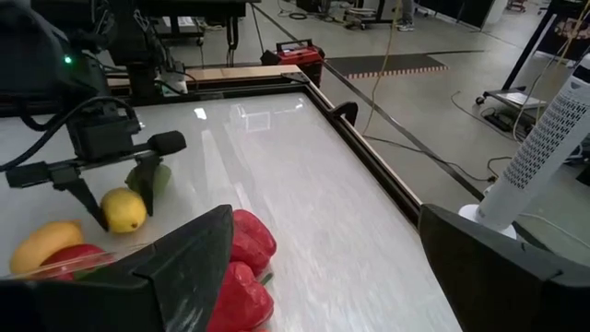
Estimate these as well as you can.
Relative to my fingers, the red pepper at pixel <242, 310> is on my left.
Measured along the approach axis, the fingertips are short of the yellow fruit at pixel <58, 235> by 19 centimeters.
The horizontal and vertical correction to target the yellow fruit at pixel <58, 235> is 27 centimeters to the left and 13 centimeters down.
In the end effector frame, the vertical misalignment between the approach axis and the red pepper at pixel <242, 310> is 17 centimeters down.
From the lens, the red pepper at pixel <242, 310> is about 28 centimeters away.
